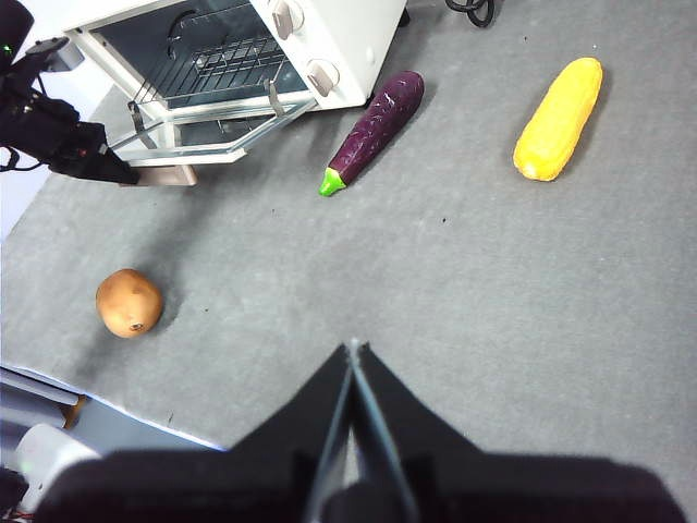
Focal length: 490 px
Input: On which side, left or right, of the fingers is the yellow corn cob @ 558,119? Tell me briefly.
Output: Pretty sure it's right.
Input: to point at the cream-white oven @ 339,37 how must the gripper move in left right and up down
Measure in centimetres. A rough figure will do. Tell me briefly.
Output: Move the gripper 2 centimetres left and 10 centimetres up.
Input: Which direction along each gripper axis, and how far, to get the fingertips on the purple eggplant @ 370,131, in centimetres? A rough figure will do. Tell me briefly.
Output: Move 2 centimetres right, 1 centimetre up and 42 centimetres forward.
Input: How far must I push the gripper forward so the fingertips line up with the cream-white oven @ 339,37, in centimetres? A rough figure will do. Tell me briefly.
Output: Around 43 centimetres forward.
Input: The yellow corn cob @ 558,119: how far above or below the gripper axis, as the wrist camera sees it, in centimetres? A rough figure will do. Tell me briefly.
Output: Around 3 centimetres up, I think.
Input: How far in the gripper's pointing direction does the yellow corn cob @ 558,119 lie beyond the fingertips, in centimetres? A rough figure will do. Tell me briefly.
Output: Looks like 31 centimetres.
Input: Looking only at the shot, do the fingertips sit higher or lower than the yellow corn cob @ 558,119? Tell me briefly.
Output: In the shot, the fingertips appear lower than the yellow corn cob @ 558,119.
